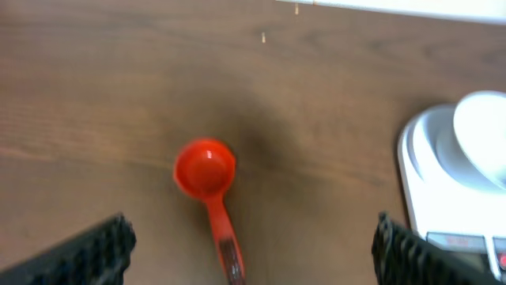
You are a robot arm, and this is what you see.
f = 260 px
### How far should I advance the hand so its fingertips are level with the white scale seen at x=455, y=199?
15.4 centimetres.

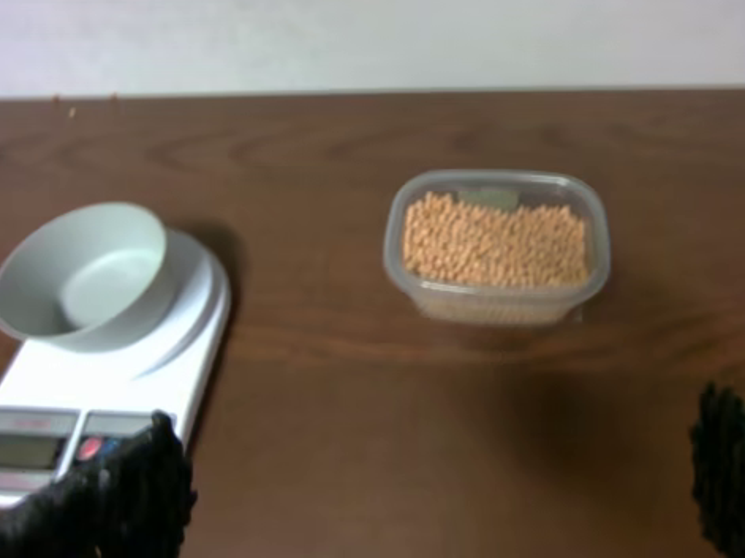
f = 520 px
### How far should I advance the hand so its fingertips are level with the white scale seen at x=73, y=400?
22.2 centimetres.

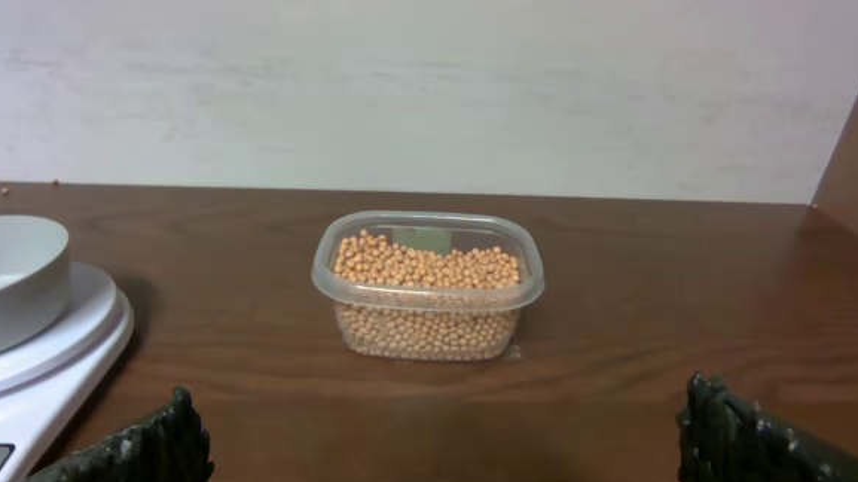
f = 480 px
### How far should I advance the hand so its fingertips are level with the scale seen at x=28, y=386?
15.6 centimetres.

